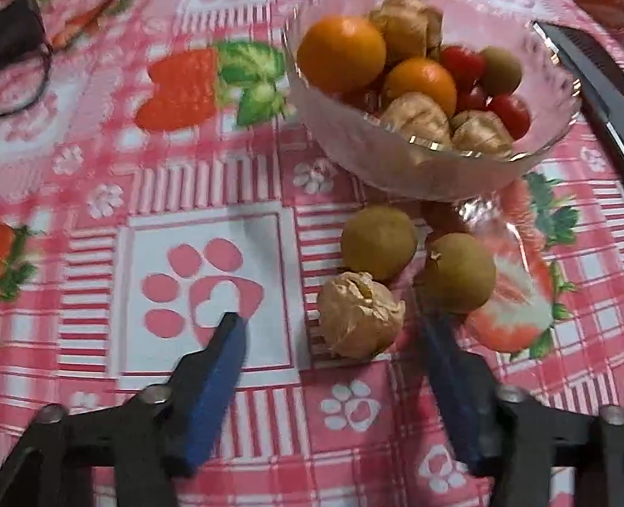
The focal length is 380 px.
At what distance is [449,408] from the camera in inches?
3.35

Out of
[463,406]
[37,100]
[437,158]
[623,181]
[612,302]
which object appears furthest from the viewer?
[37,100]

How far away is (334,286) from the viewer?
0.360ft

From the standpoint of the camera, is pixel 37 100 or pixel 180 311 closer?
pixel 180 311

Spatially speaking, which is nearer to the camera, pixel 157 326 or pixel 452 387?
pixel 452 387

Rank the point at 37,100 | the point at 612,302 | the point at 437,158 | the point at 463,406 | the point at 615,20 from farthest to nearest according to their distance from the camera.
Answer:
the point at 615,20
the point at 37,100
the point at 612,302
the point at 437,158
the point at 463,406

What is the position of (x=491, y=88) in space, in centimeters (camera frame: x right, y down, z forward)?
(8.1, -7.4, 14.5)

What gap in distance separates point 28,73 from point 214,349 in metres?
0.28

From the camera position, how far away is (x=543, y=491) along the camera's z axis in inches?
1.84

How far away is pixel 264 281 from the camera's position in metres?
0.14

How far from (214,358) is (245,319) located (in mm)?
38

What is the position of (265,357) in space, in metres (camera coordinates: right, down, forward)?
(-0.016, 0.035, 0.125)

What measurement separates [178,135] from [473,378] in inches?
6.29

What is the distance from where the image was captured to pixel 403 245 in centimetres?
12.0

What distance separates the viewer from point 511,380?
11.7 cm

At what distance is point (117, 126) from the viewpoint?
17.2 centimetres

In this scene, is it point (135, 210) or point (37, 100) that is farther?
point (37, 100)

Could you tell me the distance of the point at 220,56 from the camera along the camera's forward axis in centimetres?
19.4

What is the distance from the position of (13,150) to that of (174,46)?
122mm

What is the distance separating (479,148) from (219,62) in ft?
0.50

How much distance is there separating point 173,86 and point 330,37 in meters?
0.10

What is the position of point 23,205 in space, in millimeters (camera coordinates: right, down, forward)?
(-151, -21, 152)

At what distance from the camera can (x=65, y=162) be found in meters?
0.16
